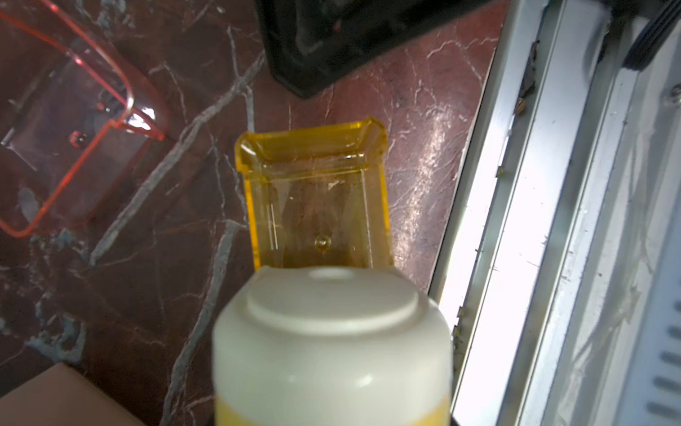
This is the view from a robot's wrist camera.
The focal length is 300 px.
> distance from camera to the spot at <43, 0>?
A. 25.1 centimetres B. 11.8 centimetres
B
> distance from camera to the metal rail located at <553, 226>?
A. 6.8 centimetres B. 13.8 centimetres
B
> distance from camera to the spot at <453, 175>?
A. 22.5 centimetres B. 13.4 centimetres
B
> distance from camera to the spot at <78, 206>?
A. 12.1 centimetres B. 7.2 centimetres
A
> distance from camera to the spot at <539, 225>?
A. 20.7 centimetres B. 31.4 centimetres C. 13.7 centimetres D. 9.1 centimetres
C
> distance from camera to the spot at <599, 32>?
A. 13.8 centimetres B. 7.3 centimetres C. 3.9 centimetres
A
